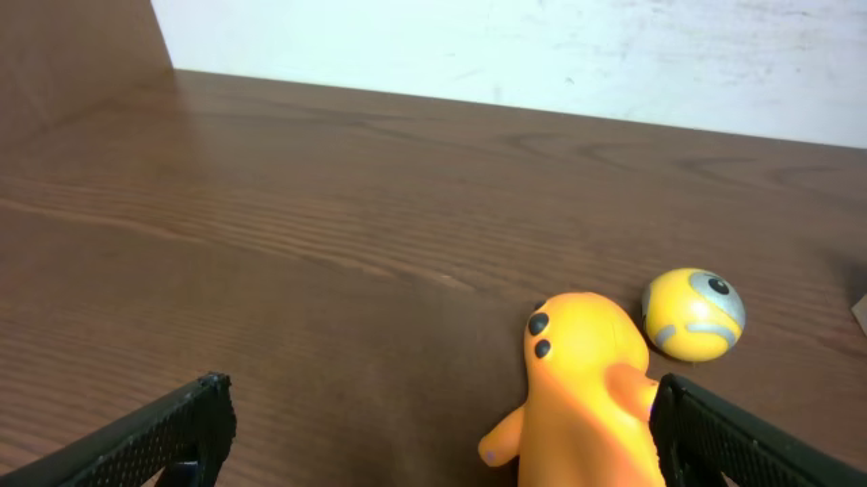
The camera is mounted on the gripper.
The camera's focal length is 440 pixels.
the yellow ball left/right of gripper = right
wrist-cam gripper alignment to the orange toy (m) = right 0.061, down 0.083
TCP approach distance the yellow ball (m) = 0.144
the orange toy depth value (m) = 0.188
